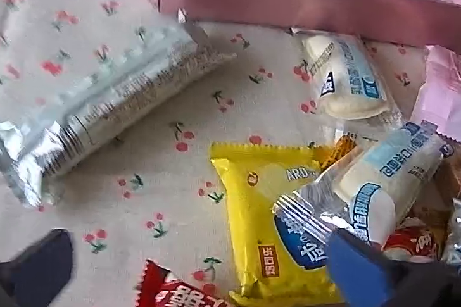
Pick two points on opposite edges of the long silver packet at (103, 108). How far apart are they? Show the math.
Real size: about 12.7 cm
Opposite edges: (3, 174), (205, 43)
Size in pixels = sqrt((205 - 3)^2 + (174 - 43)^2) = 241 px
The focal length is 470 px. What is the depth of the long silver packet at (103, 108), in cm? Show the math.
Distance from the camera = focal length * real size / size in pixels = 470 * 12.7 / 241 = 24.8 cm
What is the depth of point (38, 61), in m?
0.27
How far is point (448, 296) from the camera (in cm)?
8.2
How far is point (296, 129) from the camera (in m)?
0.26
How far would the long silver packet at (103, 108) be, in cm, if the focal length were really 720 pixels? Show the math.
Distance from the camera = focal length * real size / size in pixels = 720 * 12.7 / 241 = 37.9 cm
